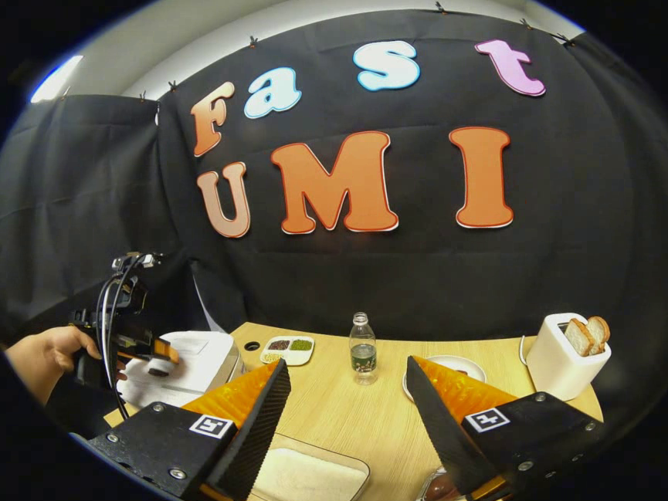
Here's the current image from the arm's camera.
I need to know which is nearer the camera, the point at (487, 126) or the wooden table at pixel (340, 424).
The wooden table at pixel (340, 424)
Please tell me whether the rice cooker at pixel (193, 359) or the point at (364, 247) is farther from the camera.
The point at (364, 247)
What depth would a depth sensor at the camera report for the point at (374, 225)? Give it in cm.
69.3 cm
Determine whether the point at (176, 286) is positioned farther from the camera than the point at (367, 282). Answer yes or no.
Yes
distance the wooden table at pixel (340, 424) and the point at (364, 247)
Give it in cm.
54.6 cm
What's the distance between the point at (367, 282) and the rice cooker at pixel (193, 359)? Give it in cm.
55.5 cm
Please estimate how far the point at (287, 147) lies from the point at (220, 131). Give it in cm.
32.8 cm
